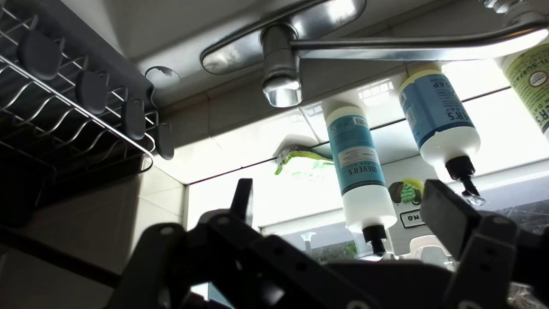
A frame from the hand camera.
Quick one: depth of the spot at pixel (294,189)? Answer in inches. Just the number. 26.2
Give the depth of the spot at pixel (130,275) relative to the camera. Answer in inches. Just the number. 3.4
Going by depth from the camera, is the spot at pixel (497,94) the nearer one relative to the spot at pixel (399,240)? yep
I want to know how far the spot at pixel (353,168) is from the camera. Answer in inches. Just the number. 16.3
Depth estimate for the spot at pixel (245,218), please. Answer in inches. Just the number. 5.1
